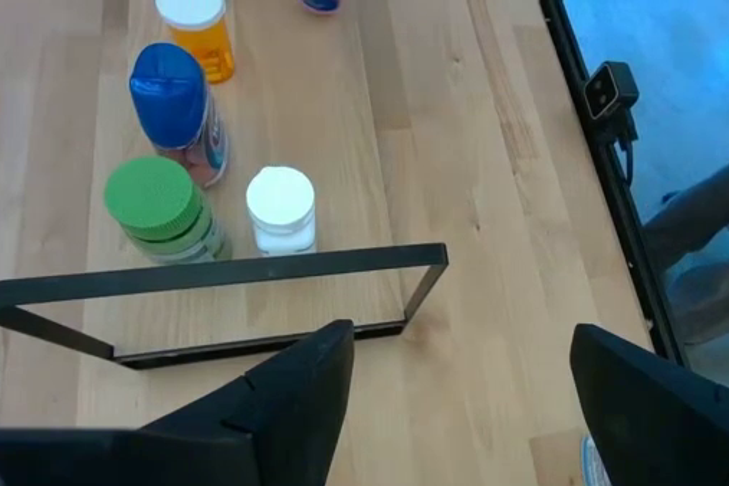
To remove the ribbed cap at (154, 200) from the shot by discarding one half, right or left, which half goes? Left.
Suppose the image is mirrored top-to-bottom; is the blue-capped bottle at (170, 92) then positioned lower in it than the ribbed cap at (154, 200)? Yes.
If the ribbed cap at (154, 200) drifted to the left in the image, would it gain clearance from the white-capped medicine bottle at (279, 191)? Yes.
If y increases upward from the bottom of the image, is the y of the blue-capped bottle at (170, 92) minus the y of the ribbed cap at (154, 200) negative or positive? Positive.
